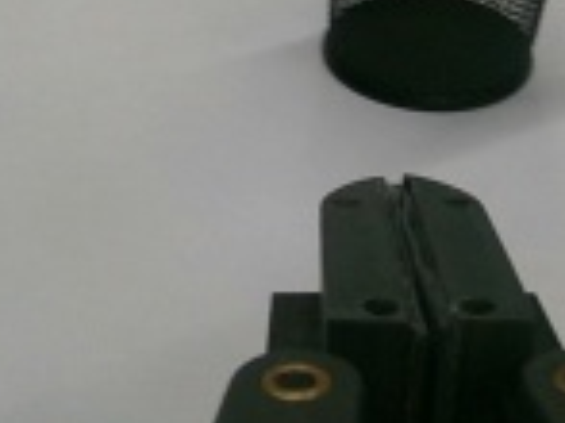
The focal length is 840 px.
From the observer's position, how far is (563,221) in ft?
0.840

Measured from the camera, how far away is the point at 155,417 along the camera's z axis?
0.202 meters

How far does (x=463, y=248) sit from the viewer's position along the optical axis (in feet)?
0.280

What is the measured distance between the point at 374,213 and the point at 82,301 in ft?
0.501

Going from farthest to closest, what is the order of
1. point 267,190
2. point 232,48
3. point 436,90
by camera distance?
point 232,48 → point 436,90 → point 267,190

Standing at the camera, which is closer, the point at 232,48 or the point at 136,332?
the point at 136,332

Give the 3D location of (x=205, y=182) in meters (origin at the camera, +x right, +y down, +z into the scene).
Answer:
(-0.025, -0.009, 0.271)

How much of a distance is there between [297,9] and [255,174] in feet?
0.384

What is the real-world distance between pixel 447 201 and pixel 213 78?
0.232m

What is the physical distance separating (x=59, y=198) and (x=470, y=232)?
197 millimetres

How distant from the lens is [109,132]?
29.2cm

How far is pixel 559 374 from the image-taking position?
6.8cm

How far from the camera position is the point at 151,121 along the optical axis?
29.7 cm

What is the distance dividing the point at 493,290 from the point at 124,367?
151mm

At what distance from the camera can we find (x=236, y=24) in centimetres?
34.9

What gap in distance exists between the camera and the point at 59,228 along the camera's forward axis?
254 millimetres

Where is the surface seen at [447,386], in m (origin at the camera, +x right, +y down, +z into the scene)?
(0.015, 0.016, 0.074)

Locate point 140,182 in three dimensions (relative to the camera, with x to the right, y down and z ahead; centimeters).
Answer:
(-4.6, -0.9, 27.1)

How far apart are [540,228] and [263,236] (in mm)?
85

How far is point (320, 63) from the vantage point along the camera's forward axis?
1.072ft

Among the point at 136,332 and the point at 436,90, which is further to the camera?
the point at 436,90

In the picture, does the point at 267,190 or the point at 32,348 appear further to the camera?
the point at 267,190

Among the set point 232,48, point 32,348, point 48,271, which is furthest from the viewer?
point 232,48
